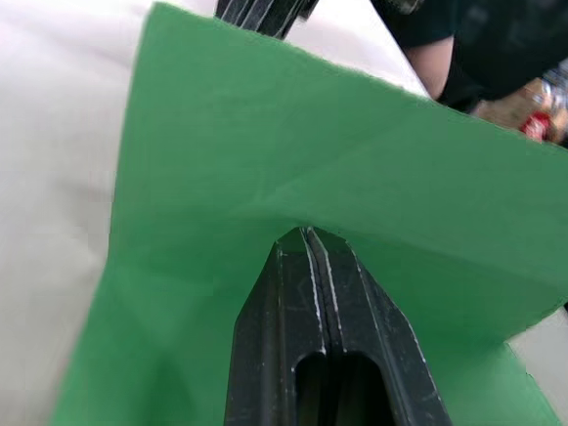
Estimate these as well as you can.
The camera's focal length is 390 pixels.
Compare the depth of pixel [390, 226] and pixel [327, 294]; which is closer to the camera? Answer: pixel [327, 294]
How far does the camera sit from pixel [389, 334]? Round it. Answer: ~0.06 meters
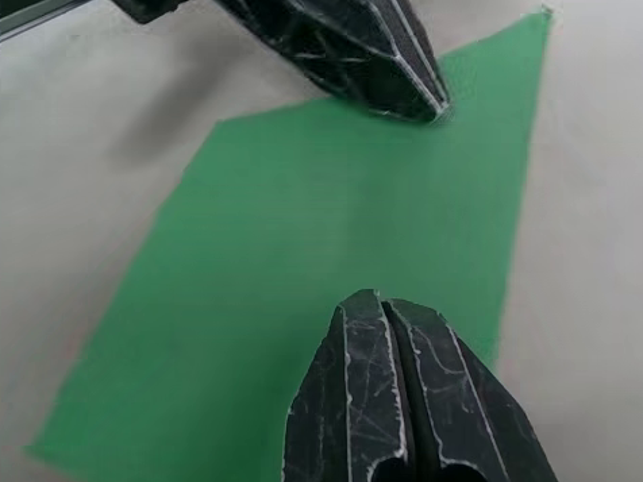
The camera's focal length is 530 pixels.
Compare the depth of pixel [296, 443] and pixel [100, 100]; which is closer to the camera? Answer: pixel [296, 443]
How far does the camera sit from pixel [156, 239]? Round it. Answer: ~0.13 meters
